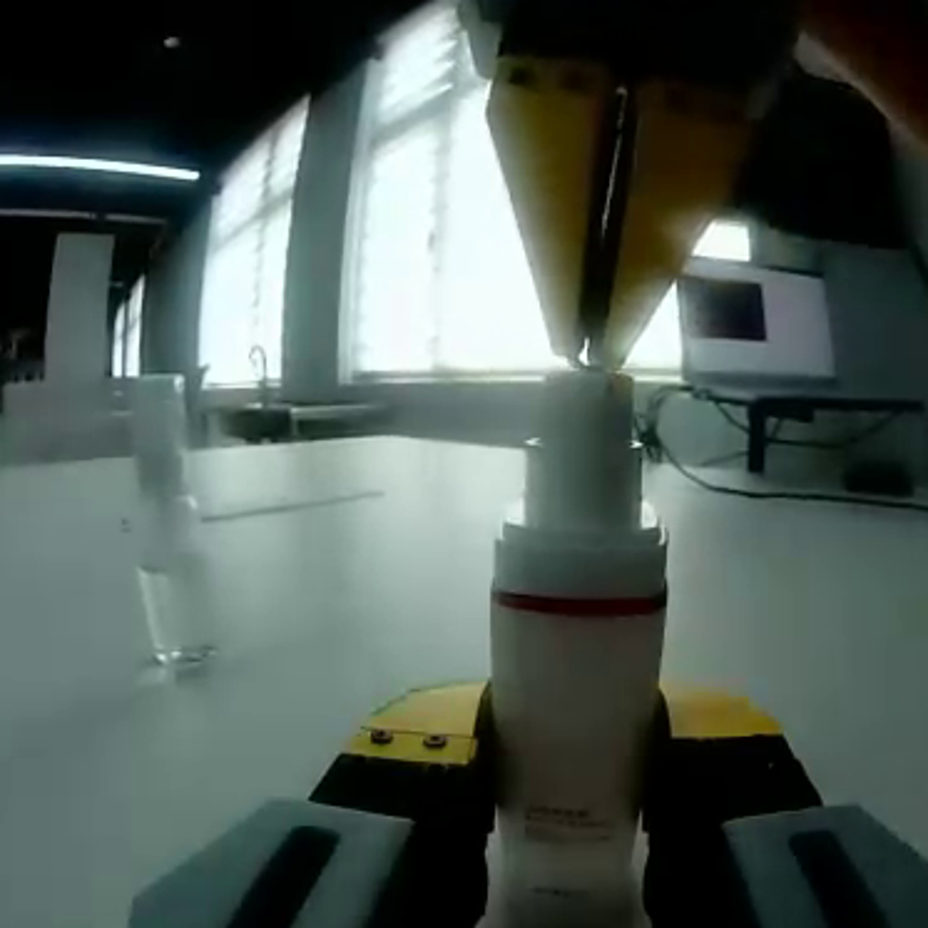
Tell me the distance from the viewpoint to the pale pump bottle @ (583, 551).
8 cm

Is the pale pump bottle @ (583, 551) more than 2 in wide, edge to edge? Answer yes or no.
No

